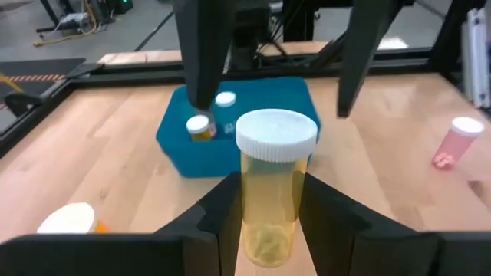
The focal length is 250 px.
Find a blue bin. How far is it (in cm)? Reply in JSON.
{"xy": [203, 159], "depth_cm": 28.8}
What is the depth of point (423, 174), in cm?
29.0
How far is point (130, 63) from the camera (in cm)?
54.4
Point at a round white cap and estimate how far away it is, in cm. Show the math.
Position in the image: (275, 131)
Edges: (236, 135), (316, 135)
Size in the image = 316 - 236 = 80 px
Physical size ≈ 2.6 cm
Depth = focal length * physical size / size in the image = 250 * 2.6 / 80 = 8.1 cm
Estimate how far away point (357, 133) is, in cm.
35.2
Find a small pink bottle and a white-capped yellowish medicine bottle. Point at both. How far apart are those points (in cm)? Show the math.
Small pink bottle: at (468, 127), depth ≈ 25.7 cm
White-capped yellowish medicine bottle: at (198, 122), depth ≈ 29.8 cm
Gap in the image plane ≈ 29.0 cm
Depth gap = 29.8 - 25.7 = 4.1 cm
Distance = sqrt(gap in the image plane^2 + depth gap^2) = sqrt(29.0^2 + 4.1^2) = 29.3 cm
